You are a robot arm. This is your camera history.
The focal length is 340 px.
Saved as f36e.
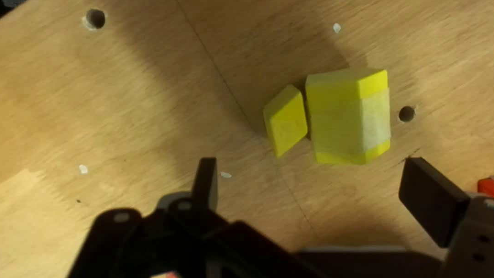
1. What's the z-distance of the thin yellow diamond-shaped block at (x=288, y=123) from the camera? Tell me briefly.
Maybe 170 millimeters.
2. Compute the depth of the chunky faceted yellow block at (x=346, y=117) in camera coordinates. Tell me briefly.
Approximately 157 millimeters.
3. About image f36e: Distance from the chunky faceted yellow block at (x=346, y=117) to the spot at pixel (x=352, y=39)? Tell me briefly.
Straight line: 50 millimeters.
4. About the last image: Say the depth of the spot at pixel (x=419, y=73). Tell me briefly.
That's 187 millimeters.
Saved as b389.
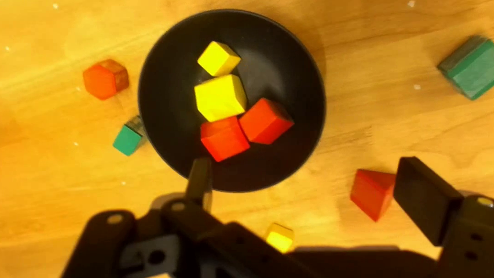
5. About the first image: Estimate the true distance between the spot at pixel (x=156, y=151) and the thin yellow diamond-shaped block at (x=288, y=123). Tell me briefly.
approx 77 millimeters
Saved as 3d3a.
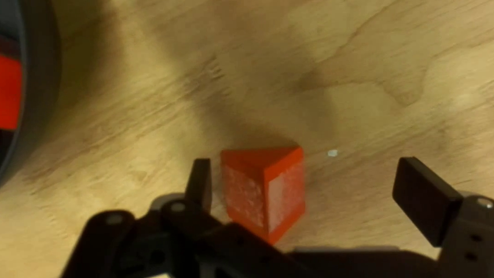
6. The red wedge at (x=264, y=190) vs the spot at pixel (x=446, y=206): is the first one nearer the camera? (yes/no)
No.
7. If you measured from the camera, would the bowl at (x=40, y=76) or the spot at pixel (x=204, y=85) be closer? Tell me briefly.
The bowl at (x=40, y=76) sits closer.
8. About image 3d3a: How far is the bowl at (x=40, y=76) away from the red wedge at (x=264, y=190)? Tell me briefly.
Somewhere around 112 millimeters.
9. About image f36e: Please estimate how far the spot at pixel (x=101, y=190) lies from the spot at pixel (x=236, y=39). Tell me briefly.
Around 115 millimeters.
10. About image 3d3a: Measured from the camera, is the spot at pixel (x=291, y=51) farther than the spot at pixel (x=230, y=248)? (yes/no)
Yes.
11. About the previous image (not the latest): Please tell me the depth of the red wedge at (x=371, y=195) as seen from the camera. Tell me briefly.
About 351 millimeters.
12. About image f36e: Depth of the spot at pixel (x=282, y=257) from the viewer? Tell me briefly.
Roughly 81 millimeters.
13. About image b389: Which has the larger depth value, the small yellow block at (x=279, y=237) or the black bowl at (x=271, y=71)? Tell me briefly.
That's the small yellow block.
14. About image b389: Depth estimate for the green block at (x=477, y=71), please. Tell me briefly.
Somewhere near 290 millimeters.
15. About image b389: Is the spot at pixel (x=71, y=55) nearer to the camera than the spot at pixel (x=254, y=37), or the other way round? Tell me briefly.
The spot at pixel (x=254, y=37) is closer.
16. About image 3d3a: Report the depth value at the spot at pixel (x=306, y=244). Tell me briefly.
208 millimeters.
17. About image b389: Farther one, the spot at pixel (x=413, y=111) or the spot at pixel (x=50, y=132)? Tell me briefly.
That's the spot at pixel (x=50, y=132).
